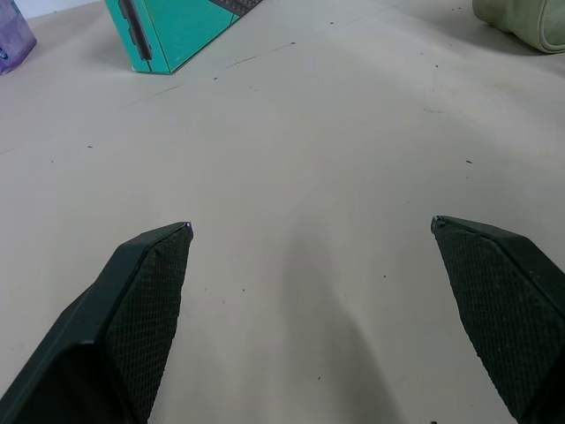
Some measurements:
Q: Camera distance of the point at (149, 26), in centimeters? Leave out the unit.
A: 31.0
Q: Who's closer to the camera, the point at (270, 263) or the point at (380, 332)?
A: point at (380, 332)
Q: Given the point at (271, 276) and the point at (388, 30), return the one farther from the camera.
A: point at (388, 30)
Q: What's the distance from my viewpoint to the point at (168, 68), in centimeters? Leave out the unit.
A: 33.5
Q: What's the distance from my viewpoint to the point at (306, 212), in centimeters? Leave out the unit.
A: 18.7
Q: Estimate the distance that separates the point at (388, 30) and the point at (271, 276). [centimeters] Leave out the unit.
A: 32.7
